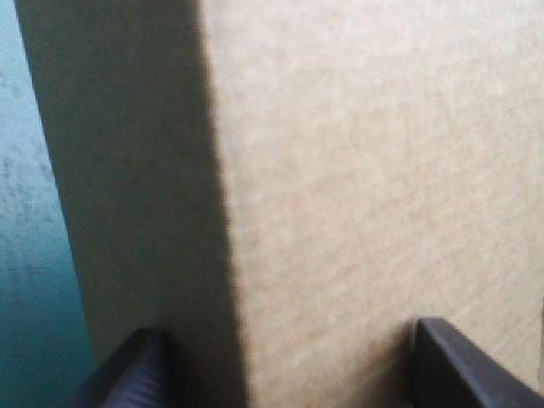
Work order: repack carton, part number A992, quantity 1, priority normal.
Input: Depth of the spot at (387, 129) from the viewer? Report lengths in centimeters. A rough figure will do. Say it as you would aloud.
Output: eleven centimetres
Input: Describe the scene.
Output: A brown cardboard object, probably a box, fills most of the view, with one face brightly lit and the other in shadow. Two dark gripper fingertips show at the bottom, and a strip of blue-green surface is visible on the left. The image is close-up and rather blurry.
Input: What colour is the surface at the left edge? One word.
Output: Teal
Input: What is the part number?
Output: The part number is A992.
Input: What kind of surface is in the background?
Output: It is a blue-green surface with some lighter, worn-looking patches.
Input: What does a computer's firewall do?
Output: It monitors network traffic and blocks connections that its rules don't allow.
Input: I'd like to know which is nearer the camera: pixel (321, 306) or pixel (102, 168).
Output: pixel (321, 306)
